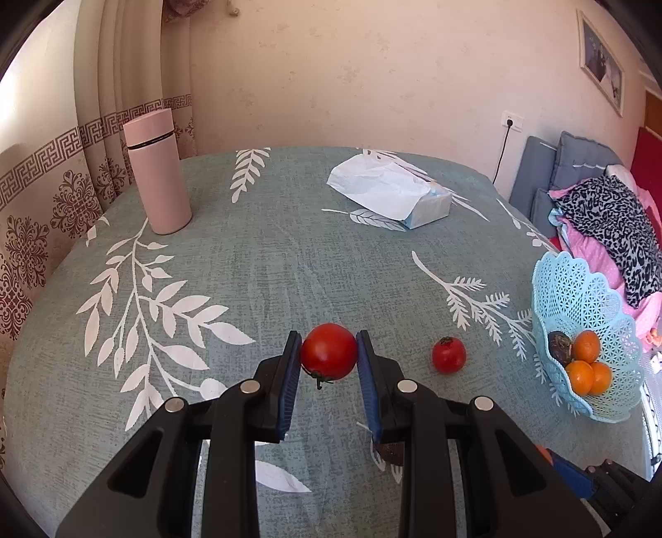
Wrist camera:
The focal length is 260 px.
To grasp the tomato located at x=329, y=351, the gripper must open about 0.029 m.
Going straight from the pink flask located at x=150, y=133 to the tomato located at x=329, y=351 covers 0.290 m.
